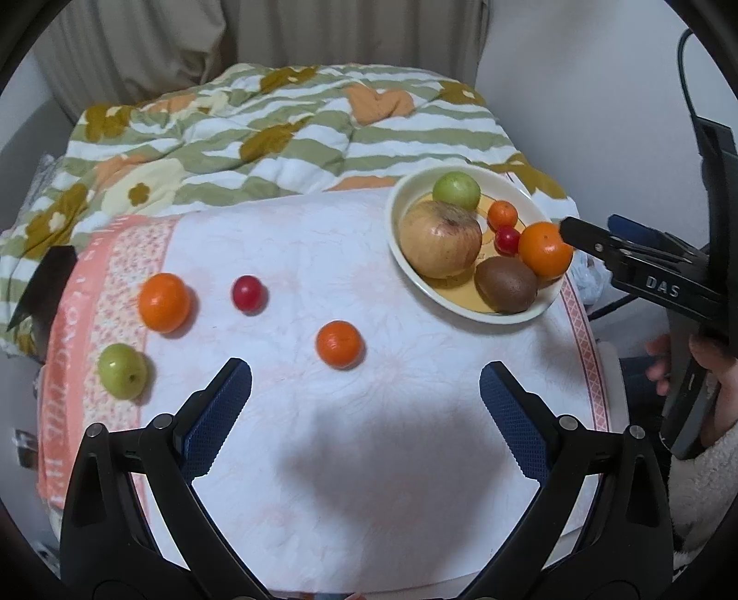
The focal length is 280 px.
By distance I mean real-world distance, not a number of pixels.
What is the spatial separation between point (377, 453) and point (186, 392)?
0.583ft

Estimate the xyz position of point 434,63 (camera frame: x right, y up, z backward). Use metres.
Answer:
(0.333, 1.079, -1.065)

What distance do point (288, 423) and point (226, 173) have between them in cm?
62.0

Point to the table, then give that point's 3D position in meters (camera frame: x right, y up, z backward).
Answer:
[369, 485], at (0.002, -0.161, -0.183)

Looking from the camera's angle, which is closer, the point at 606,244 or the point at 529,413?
the point at 529,413

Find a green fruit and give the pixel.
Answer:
(121, 370)

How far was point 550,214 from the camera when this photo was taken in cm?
46.1

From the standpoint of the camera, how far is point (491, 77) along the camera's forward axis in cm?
88.7

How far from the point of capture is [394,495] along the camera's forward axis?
17.9cm

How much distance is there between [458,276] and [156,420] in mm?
263

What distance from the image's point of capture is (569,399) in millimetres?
214

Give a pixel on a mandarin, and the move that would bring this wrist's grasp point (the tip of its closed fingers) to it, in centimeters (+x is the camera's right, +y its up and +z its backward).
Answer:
(339, 344), offset (-2.0, -1.2, -8.0)

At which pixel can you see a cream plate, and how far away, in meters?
[401,249], 0.248 meters

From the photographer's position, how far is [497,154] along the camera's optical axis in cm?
65.4

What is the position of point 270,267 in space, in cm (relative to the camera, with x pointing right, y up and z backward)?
(-9.6, 1.5, -27.2)

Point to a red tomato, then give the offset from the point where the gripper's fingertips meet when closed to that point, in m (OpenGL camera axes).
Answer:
(248, 293), offset (-0.104, 0.025, -0.103)

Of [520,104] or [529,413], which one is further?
[520,104]

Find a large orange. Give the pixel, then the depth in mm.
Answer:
[544,247], 226 mm

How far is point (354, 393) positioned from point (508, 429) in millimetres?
158

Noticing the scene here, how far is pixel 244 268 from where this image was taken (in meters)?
0.270

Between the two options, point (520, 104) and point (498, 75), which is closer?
point (520, 104)

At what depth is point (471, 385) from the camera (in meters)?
0.225

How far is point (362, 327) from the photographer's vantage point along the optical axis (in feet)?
0.813
